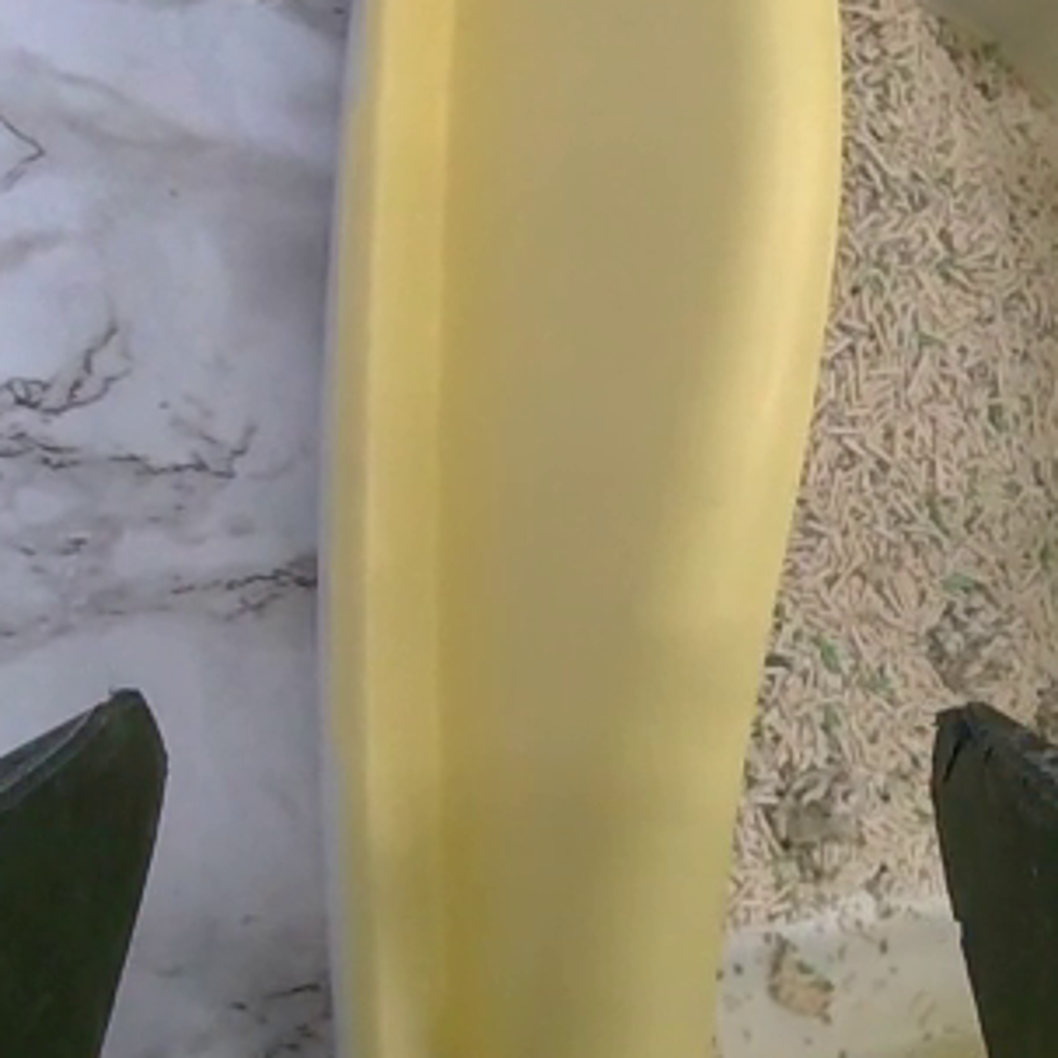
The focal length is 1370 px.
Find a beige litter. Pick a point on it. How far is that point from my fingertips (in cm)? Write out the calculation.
Where the fingertips would meet: at (540, 737), depth ≈ 14.9 cm
Beige litter: at (951, 563), depth ≈ 35.2 cm
Forward = object depth - fingertip depth = 35.2 - 14.9 = 20.3 cm
Right of the fingertips ≈ 9.7 cm
Down from the fingertips ≈ -1.9 cm
Distance = √(forward² + right² + down²) = √(20.3² + 9.7² + (-1.9)²) = 22.6 cm
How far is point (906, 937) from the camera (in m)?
0.342
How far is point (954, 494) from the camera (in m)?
0.353
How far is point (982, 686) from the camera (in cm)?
36.0
